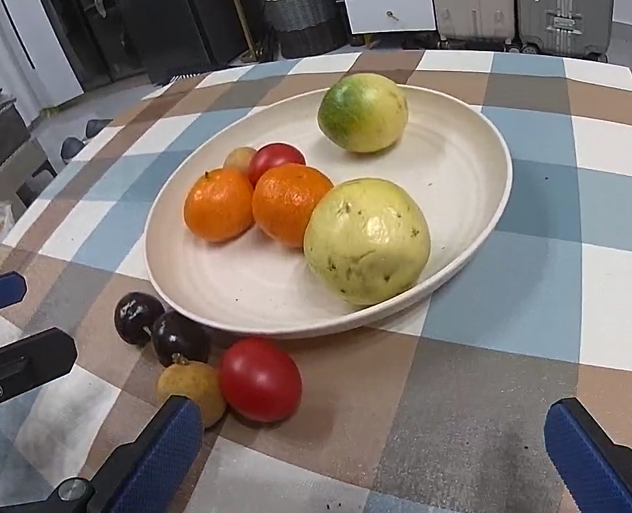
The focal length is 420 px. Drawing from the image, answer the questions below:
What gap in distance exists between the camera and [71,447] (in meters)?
0.18

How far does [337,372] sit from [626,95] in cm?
35.0

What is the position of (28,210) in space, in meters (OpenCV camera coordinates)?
(-0.353, -0.061, 0.422)

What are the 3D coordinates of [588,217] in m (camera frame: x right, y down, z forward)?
(0.154, -0.025, 0.202)

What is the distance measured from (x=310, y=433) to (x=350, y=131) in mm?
181

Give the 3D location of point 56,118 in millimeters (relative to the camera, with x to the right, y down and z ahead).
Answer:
(-2163, -1146, 2826)

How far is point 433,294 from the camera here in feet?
0.65

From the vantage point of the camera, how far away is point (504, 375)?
0.16 meters

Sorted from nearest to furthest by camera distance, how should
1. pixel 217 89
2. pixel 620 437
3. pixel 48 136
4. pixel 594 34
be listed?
1. pixel 620 437
2. pixel 217 89
3. pixel 594 34
4. pixel 48 136

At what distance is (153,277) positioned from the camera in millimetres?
215

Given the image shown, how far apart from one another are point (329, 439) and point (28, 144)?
210.4 centimetres

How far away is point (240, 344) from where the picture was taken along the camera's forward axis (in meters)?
0.17

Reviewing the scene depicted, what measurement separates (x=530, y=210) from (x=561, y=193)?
0.092ft

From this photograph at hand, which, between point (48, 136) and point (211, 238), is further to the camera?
point (48, 136)

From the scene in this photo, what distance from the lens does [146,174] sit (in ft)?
1.21

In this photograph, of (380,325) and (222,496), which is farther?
(380,325)

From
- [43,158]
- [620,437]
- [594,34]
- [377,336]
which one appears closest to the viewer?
[620,437]

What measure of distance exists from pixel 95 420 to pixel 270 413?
108mm

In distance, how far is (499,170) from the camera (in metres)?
0.21

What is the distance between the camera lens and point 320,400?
17.5cm

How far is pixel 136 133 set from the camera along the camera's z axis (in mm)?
459

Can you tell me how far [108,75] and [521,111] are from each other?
10.271ft

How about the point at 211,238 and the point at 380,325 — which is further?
the point at 211,238
